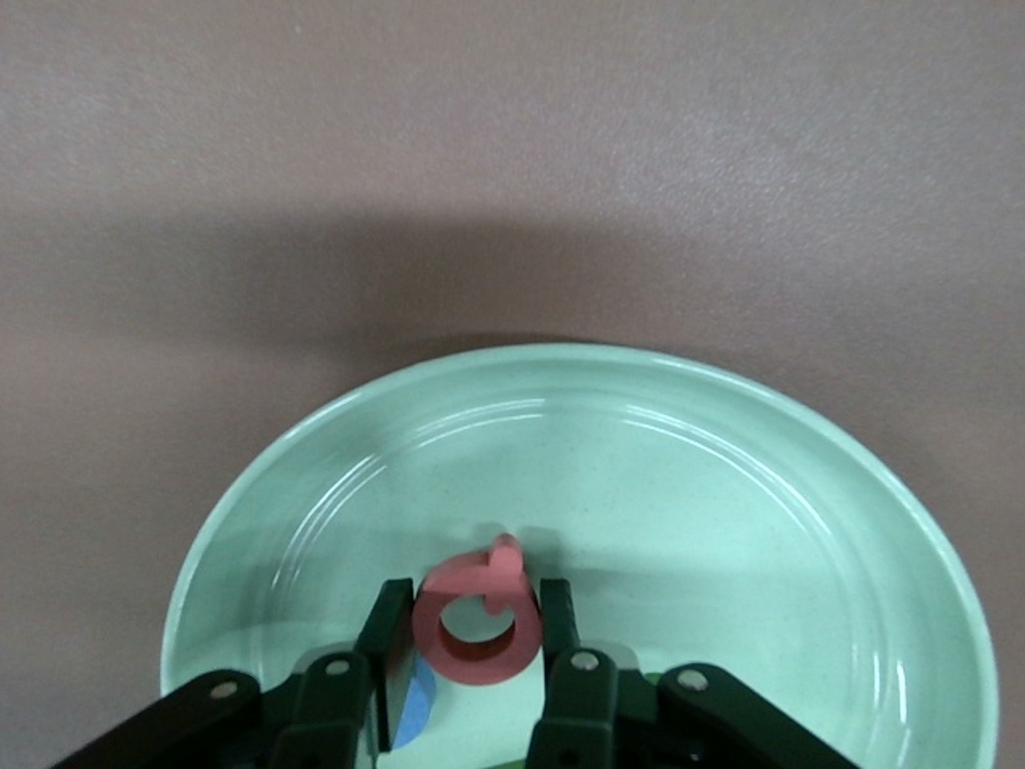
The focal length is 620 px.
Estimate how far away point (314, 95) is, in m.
0.14
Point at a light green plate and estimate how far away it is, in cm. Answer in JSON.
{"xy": [755, 479], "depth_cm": 15.1}
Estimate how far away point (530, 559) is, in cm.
16.3
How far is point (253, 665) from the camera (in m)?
0.17
